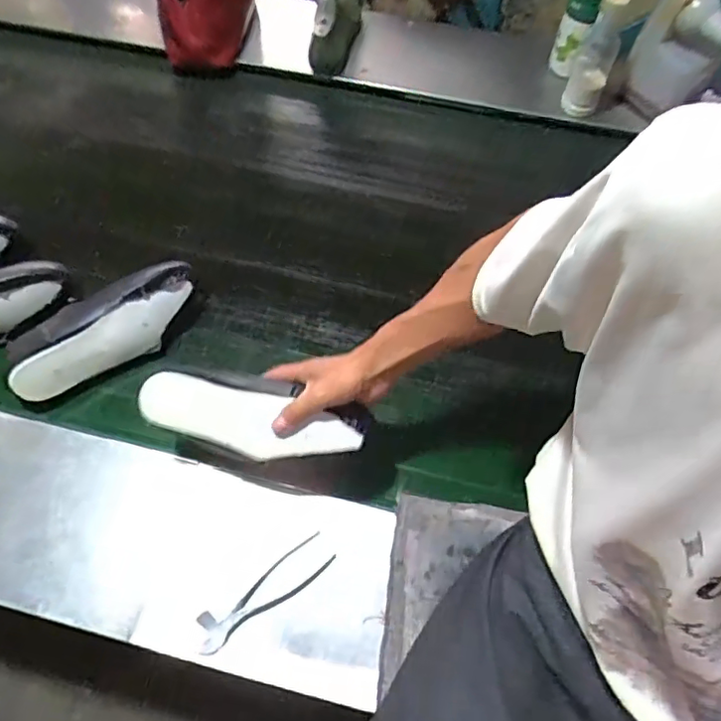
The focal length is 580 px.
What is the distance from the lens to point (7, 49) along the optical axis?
3.881ft

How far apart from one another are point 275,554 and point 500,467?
1.052ft

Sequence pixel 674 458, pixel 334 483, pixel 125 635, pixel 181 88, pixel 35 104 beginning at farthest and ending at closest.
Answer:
1. pixel 35 104
2. pixel 181 88
3. pixel 334 483
4. pixel 125 635
5. pixel 674 458

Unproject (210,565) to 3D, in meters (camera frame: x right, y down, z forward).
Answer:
(-0.182, 0.248, 0.709)

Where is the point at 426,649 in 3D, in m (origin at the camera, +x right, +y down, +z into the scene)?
(0.067, 0.293, 0.588)

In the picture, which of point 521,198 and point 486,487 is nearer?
point 486,487

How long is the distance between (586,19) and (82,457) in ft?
3.676

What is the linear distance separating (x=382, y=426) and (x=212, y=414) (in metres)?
0.251

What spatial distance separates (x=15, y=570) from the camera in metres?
0.710

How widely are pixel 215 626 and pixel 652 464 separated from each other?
557 mm

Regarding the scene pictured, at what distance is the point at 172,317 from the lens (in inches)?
34.07

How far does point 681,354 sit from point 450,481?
22.08 inches

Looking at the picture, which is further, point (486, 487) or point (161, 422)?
point (486, 487)

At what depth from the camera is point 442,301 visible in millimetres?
589

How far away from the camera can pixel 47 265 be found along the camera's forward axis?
0.853 m

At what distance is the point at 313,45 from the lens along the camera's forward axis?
1.065 meters

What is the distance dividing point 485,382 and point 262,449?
337mm

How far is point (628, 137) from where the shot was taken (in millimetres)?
1087

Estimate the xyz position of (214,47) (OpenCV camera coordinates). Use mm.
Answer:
(-294, -629, 1181)

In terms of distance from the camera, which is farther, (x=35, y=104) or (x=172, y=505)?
(x=35, y=104)

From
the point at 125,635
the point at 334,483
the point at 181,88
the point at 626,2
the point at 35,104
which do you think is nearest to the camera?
the point at 125,635

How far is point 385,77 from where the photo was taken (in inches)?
45.52

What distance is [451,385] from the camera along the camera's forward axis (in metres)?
0.829
